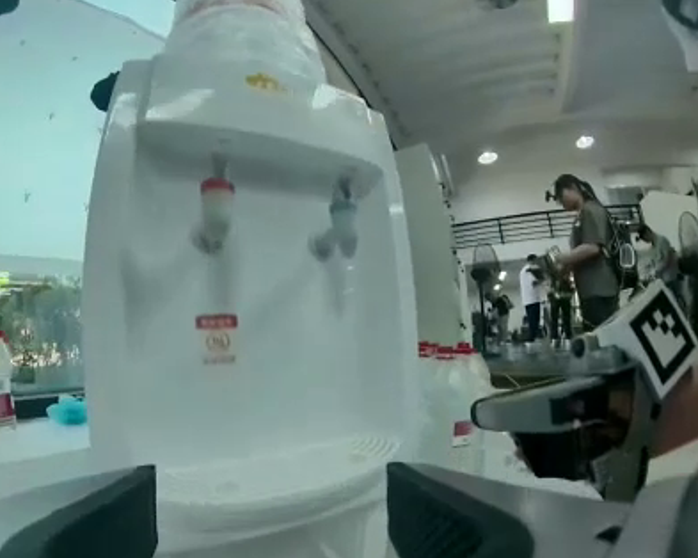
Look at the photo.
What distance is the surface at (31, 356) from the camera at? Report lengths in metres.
0.354 metres
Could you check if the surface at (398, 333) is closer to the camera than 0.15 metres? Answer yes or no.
no
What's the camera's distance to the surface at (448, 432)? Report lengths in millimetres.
891 millimetres
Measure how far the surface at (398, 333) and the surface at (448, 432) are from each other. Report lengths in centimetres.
85.7 centimetres
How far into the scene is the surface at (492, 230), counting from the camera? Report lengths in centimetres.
663.1 centimetres
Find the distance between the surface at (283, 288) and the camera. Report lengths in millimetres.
234 millimetres
